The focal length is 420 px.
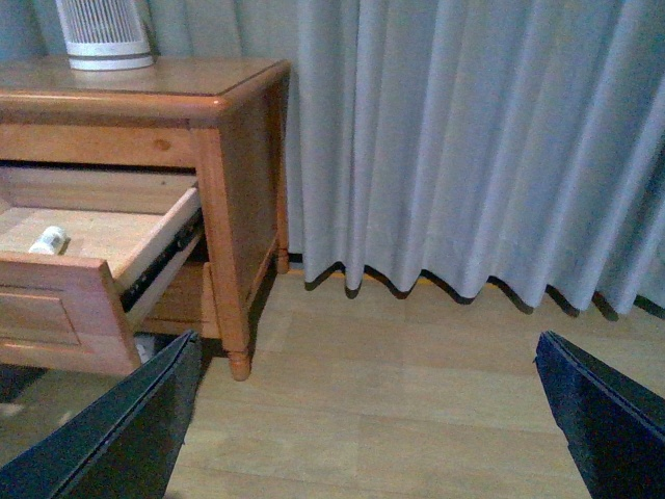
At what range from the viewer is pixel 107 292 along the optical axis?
0.340 m

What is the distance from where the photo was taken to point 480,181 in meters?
0.821

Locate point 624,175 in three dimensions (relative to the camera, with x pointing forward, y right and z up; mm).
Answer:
(756, 539, 146)

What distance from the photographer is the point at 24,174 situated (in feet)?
1.849

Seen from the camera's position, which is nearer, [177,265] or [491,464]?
[177,265]

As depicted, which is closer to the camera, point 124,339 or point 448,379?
point 124,339

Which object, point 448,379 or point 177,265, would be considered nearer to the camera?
point 177,265

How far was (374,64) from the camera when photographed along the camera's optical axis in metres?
0.726

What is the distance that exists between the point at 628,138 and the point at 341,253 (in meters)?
0.611

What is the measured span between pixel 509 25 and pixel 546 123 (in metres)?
0.183

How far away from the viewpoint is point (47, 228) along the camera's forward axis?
0.545m

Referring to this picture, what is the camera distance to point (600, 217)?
819 mm

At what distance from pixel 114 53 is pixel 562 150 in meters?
0.795

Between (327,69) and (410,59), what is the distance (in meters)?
0.152

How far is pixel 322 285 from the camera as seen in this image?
3.362 feet

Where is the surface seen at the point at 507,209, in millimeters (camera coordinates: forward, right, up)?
(868, 368, 95)

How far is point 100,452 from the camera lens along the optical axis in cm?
6.4
